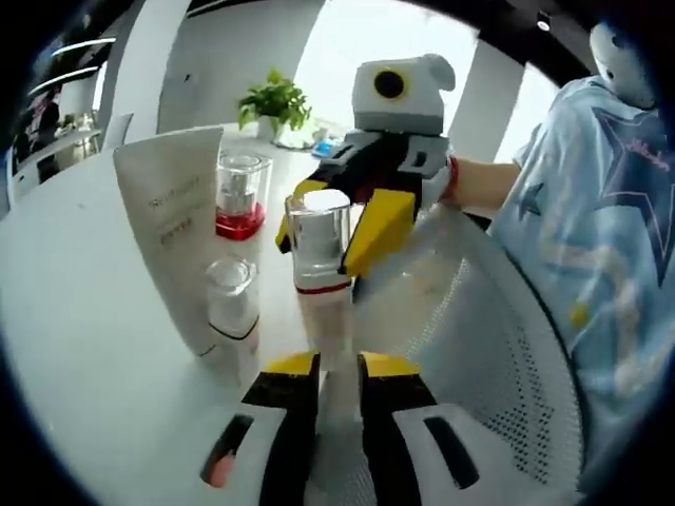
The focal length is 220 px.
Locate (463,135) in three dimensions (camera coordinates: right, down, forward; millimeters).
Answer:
(1368, -1322, 1999)

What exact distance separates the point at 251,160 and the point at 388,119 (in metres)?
0.107

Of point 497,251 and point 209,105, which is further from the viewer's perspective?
point 209,105

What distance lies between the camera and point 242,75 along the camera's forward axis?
1833mm

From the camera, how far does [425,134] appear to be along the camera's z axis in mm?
146

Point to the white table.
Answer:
(95,316)

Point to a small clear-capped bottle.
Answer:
[230, 300]

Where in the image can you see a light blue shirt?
(601,211)

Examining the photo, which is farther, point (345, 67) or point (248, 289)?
point (345, 67)

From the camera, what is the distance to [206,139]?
0.082 meters

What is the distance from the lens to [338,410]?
163 mm

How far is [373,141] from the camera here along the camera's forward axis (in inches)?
5.98

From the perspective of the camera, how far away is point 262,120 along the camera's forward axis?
2.966 ft

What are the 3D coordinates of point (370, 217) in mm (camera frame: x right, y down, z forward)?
(13, -16, 98)

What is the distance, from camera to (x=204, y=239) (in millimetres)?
105

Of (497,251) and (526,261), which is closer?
(526,261)

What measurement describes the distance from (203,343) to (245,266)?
0.077m

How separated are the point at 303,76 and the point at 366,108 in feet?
8.132

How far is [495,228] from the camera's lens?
185 millimetres

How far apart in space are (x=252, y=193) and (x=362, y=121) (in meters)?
0.107

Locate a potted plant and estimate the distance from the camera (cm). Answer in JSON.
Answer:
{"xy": [274, 105], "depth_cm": 86.1}

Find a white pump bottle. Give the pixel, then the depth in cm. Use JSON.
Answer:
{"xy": [320, 300], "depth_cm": 10.3}

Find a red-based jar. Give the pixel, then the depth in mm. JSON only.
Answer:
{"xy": [240, 195], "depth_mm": 122}
